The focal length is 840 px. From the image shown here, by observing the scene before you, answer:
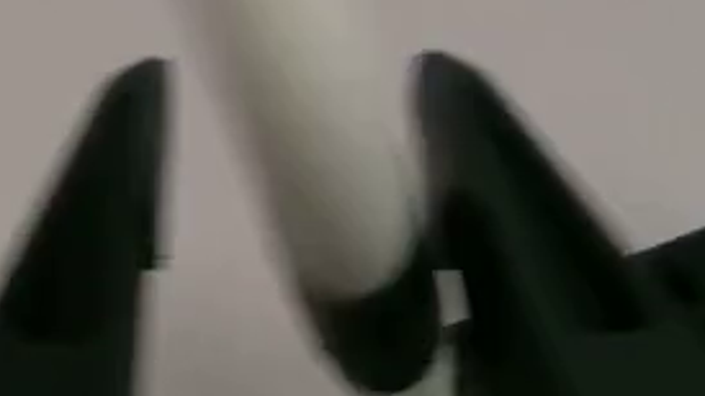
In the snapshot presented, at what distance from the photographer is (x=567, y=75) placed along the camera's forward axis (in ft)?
1.570

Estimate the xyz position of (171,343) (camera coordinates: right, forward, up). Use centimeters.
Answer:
(-7.3, 33.8, -5.8)

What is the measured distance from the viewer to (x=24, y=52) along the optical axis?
43.0 cm

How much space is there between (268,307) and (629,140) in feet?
0.719

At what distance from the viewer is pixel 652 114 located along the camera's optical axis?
1.554 feet

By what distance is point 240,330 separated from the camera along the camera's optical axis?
35.0cm

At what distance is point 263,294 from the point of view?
36.5 cm

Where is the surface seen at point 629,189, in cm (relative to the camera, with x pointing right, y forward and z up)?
(13.7, 44.8, 0.5)

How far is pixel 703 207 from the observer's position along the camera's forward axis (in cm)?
45.2

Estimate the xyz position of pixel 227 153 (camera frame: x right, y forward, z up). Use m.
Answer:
(-0.062, 0.414, 0.022)

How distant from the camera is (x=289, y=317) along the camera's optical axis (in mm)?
360

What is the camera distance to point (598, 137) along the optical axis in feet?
1.512

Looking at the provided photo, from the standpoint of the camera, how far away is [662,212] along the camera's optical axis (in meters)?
0.445
